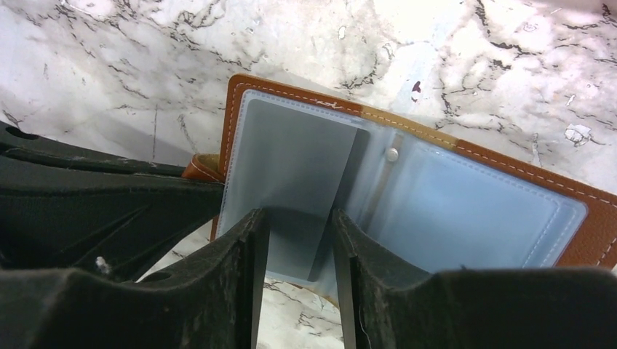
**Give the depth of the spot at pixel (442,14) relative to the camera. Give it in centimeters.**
12.0cm.

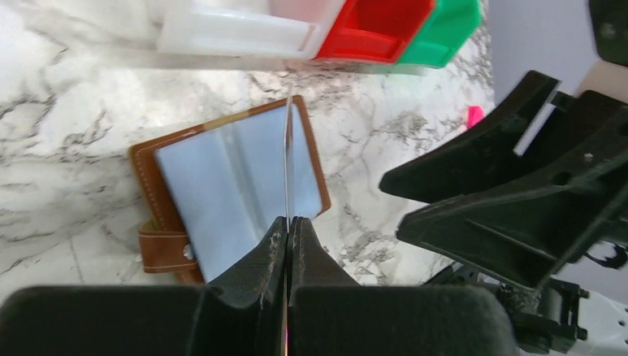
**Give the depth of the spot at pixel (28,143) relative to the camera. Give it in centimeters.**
16.9cm.

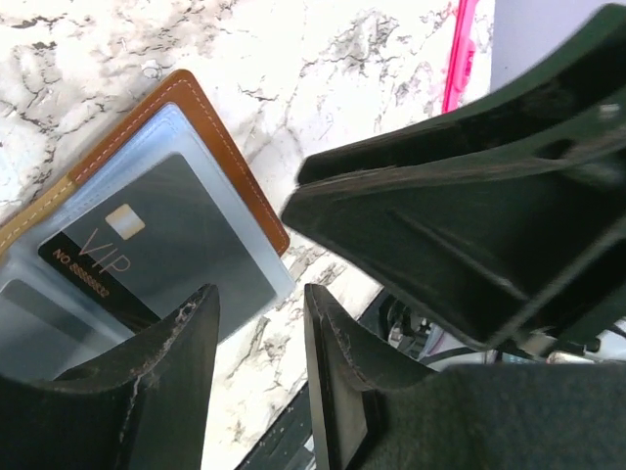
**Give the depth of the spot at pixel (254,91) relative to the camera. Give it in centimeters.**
20.4cm.

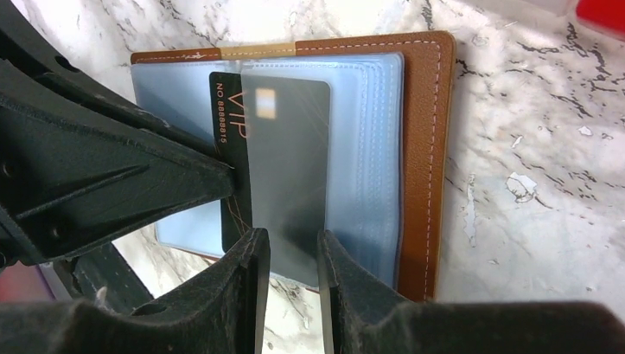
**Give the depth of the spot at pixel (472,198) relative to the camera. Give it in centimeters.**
11.9cm.

